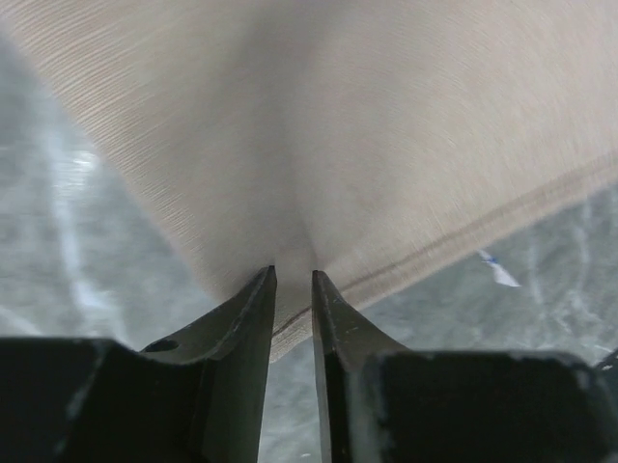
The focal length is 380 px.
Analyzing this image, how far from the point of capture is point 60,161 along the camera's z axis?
0.399ft

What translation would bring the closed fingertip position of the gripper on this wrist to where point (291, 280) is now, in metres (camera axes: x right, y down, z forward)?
(-0.001, 0.002, 0.008)

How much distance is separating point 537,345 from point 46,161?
250mm

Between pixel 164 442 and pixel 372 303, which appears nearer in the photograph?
pixel 164 442

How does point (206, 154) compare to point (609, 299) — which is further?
point (609, 299)

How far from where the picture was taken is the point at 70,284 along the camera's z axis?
14.1 cm

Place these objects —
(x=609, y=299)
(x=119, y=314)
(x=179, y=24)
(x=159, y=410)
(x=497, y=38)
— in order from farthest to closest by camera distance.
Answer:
(x=609, y=299) → (x=119, y=314) → (x=497, y=38) → (x=179, y=24) → (x=159, y=410)

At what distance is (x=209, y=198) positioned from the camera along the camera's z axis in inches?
5.36

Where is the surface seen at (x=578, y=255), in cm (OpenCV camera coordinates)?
(13.6, 1.1, 18.7)

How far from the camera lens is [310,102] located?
0.420 feet

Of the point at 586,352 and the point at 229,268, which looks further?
the point at 586,352

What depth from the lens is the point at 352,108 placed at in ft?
0.432

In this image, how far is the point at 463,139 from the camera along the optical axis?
14.5 centimetres

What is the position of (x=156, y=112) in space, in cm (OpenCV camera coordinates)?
(-4.8, -3.9, 12.0)

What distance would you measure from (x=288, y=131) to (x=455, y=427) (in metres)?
0.115

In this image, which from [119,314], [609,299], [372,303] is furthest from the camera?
[609,299]

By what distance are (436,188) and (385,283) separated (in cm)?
4.6

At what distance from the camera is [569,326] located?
211mm

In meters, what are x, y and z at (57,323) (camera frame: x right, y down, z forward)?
(-0.099, 0.035, 0.148)

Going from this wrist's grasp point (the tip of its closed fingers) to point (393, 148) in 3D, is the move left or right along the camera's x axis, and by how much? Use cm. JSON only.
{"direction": "right", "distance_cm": 3.8}

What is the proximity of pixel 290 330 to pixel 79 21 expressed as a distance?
0.436 ft

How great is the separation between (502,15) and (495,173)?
0.057 m

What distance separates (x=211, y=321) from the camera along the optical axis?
0.091m

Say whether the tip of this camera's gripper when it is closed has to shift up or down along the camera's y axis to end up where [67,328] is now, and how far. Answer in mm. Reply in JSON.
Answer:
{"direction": "down", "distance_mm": 20}

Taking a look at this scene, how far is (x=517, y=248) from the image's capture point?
177 millimetres

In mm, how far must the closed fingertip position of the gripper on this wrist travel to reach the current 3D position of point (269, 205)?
30
